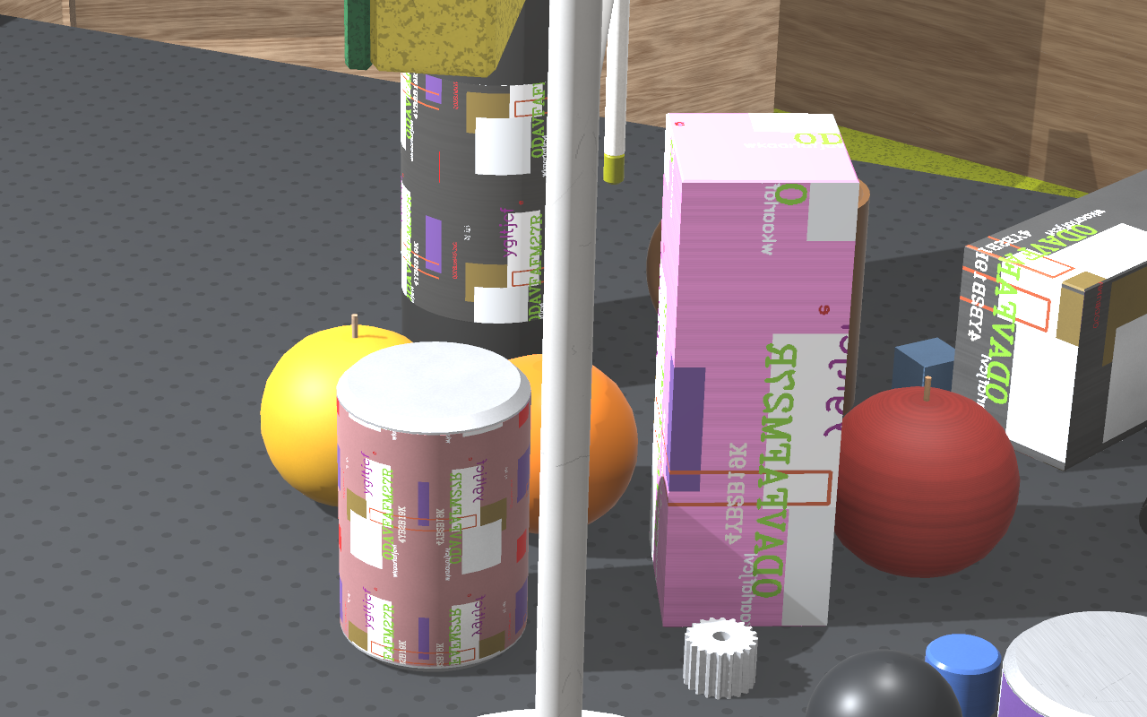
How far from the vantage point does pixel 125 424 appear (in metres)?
1.244

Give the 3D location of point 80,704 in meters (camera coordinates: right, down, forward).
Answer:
(-0.186, 0.130, 1.036)

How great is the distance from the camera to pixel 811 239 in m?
1.024

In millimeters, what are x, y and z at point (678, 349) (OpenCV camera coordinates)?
(40, -4, 1041)

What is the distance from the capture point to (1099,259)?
121.5 cm

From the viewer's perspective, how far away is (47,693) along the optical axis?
1042 millimetres

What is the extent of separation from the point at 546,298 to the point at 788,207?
0.183 meters

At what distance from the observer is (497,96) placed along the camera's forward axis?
3.963 ft

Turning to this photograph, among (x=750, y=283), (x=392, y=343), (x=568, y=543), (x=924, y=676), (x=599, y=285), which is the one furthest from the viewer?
(x=599, y=285)

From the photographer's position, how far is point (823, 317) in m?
1.039

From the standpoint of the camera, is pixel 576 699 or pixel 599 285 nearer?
pixel 576 699

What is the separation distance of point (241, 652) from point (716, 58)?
2.053 metres

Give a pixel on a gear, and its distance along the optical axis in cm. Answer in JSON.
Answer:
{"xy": [720, 658], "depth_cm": 104.1}

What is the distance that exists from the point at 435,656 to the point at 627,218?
46.9 cm

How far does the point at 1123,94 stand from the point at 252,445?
107.62 inches

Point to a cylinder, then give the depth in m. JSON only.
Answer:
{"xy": [968, 670], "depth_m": 1.027}

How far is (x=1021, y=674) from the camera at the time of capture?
100.5cm

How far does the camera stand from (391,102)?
1626 mm

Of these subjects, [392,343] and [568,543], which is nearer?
[568,543]
